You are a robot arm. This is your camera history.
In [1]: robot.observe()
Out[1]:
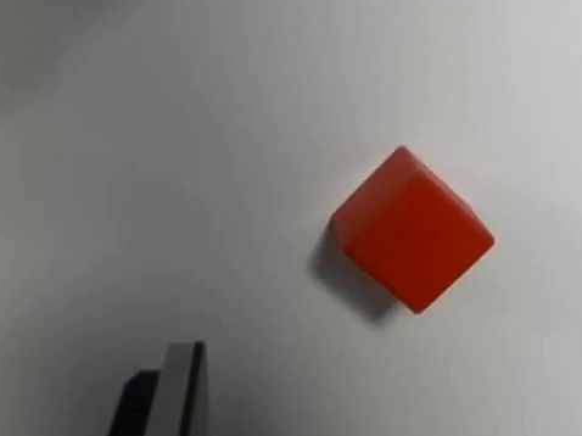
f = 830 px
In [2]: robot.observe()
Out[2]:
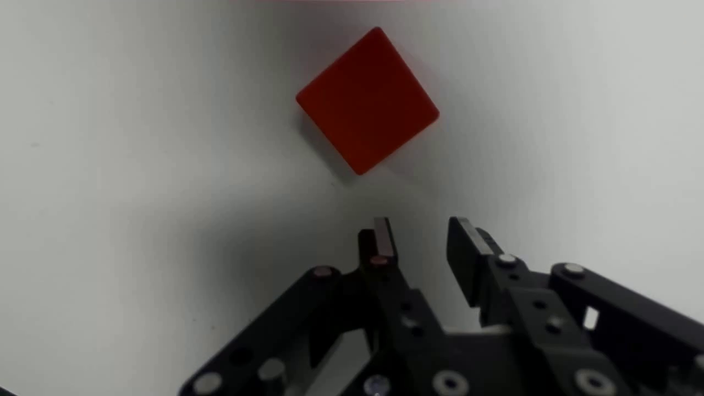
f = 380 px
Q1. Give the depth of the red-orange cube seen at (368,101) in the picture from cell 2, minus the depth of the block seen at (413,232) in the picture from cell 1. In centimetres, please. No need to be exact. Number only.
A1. -19

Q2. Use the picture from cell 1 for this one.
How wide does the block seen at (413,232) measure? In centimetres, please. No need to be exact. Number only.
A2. 6

